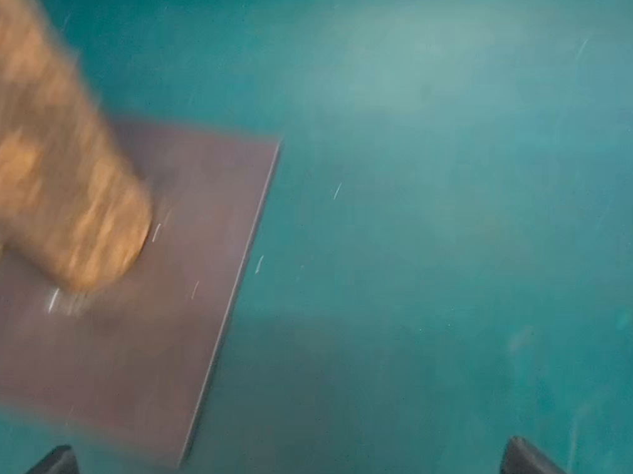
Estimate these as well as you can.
How far are the tips of the gripper jaws from the flat brown plate at (83,356) in inches? Tell me briefly.
Answer:
The flat brown plate at (83,356) is 4.2 inches away.
